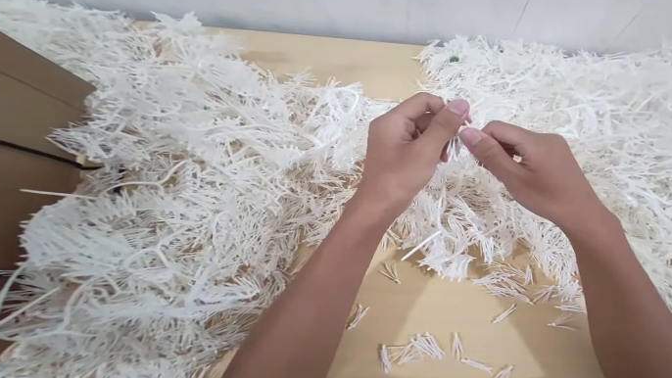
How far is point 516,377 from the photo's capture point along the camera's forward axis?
0.838 ft

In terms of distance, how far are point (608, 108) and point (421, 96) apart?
24.1 cm

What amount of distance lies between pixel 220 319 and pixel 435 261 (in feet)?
0.733

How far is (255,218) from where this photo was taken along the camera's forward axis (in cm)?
36.4

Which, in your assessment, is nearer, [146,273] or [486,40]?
[146,273]

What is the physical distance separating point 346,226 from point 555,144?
0.552ft

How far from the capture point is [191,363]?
327 millimetres

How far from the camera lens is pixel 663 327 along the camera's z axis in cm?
16.8

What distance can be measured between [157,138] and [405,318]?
0.357 meters

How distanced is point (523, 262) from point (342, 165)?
0.242 metres

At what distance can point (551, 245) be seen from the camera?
0.930 feet

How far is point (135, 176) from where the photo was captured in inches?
17.02

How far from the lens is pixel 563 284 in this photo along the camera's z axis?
27.5 centimetres

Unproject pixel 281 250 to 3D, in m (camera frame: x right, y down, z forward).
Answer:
(-0.052, 0.085, 0.350)

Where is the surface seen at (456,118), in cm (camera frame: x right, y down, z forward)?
(8.7, -6.9, 21.5)

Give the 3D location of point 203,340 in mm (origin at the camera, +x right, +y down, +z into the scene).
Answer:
(-119, 192, 335)

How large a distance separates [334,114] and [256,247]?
19.9 centimetres

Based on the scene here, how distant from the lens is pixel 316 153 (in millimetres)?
341

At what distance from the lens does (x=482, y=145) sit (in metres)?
0.204
